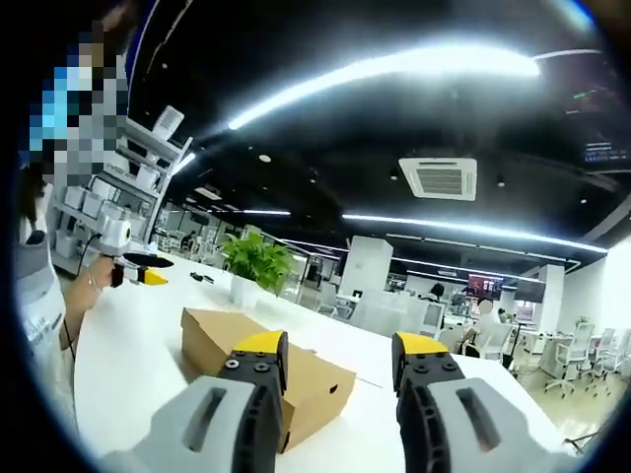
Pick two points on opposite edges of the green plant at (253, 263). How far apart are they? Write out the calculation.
Actual size ~ 17.4 cm
Opposite edges: (246, 278), (264, 242)
Size in the image = sqrt((264 - 246)**2 + (278 - 242)**2) = 40 px
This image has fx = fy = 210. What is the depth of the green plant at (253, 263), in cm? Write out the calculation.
Distance = focal length * actual size / size in the image = 210 * 17.4 / 40 = 91.3 cm
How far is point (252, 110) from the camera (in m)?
2.049
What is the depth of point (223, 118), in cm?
237.9
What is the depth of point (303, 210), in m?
5.055
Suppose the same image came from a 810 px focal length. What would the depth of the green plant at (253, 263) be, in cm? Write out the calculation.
Distance = focal length * actual size / size in the image = 810 * 17.4 / 40 = 352.3 cm
